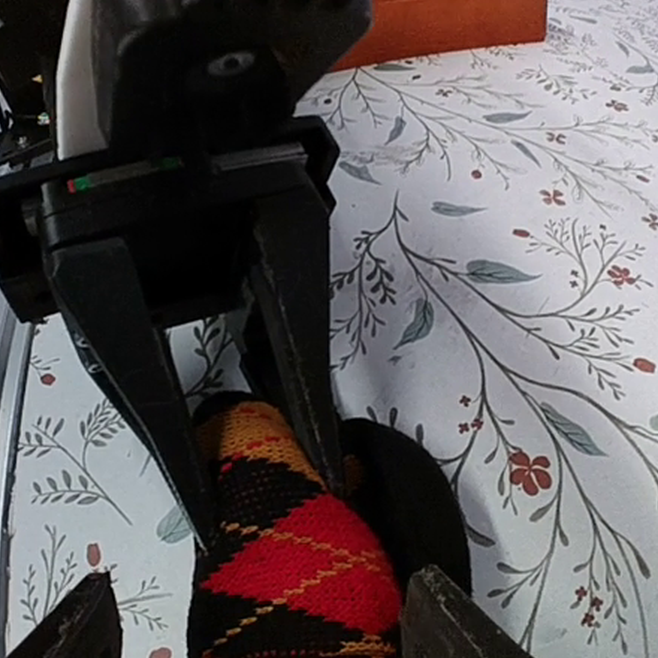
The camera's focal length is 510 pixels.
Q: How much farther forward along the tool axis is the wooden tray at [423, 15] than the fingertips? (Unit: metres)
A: About 0.332 m.
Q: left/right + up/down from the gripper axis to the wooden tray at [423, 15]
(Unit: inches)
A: 5.1 in to the right, 6.7 in up.
